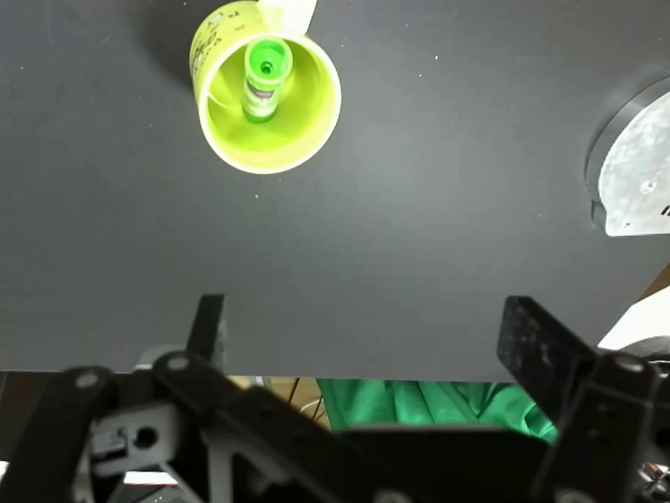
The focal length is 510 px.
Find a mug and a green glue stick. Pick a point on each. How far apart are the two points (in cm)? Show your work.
Mug: pixel (278, 155), depth: about 33.9 cm
Green glue stick: pixel (261, 94), depth: about 30.8 cm
Offset across the image: about 3.2 cm
Depth offset = 33.9 - 30.8 = 3.1 cm
Distance = sqrt(offset across the image^2 + depth offset^2) = sqrt(3.2^2 + 3.1^2) = 4.5 cm
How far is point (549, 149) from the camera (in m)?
0.486
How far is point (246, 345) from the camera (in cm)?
55.8
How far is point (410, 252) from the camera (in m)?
0.527
